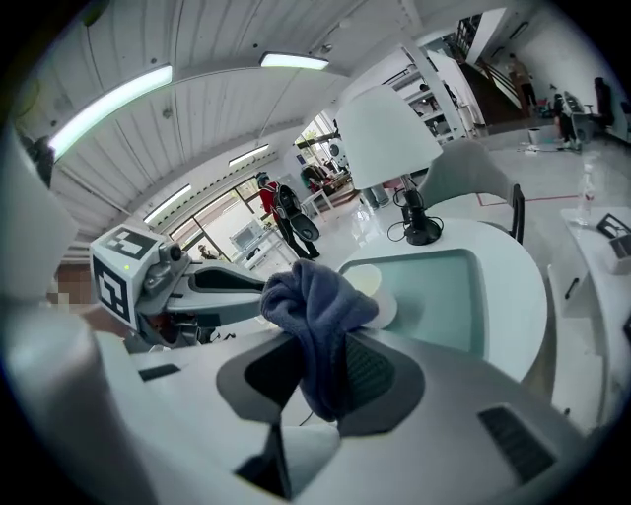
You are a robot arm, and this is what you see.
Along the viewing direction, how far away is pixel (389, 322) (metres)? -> Its depth is about 0.228 metres.
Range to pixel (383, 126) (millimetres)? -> About 199 millimetres.
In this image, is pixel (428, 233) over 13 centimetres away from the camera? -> Yes
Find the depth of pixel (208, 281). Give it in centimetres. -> The camera is 15.6 centimetres from pixel (208, 281).
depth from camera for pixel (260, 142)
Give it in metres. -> Maybe 3.009 metres.
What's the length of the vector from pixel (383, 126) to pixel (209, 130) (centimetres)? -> Straight line: 298.6 centimetres.
